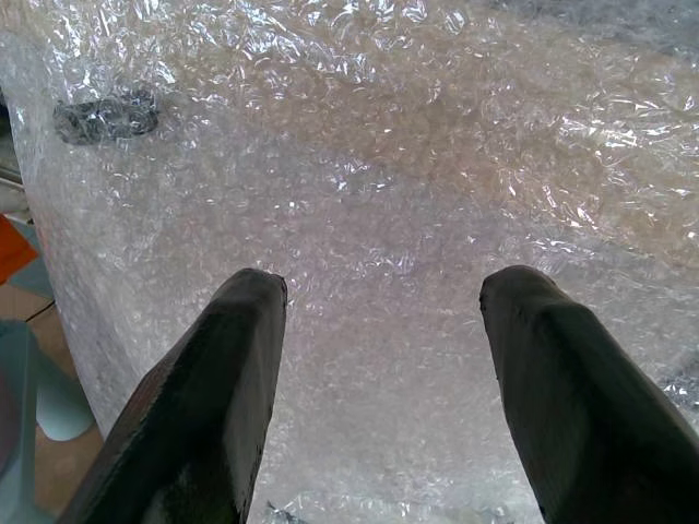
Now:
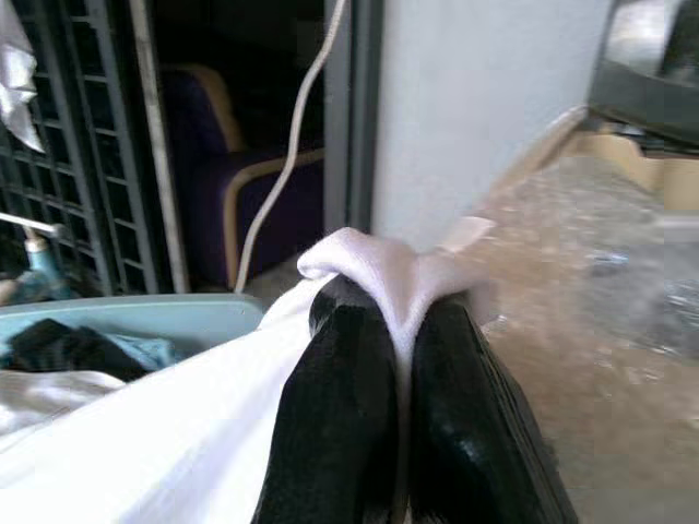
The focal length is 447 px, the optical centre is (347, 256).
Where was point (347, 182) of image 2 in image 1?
out of view
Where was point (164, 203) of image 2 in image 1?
out of view
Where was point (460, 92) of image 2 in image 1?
out of view
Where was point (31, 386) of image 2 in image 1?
out of view
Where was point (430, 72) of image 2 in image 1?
out of view
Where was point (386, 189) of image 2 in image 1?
out of view
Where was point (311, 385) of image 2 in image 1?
on the gripper
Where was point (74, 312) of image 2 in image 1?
out of view
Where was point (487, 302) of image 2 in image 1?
moved
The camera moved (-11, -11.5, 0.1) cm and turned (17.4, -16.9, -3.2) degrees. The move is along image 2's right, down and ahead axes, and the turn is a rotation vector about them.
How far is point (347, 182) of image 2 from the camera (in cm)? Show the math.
Match in image 1: out of view, so can't triangulate
Depth by eye ~ 81.0 cm
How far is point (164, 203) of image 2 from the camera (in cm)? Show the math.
Match in image 1: out of view, so can't triangulate
Depth by eye ~ 128.8 cm
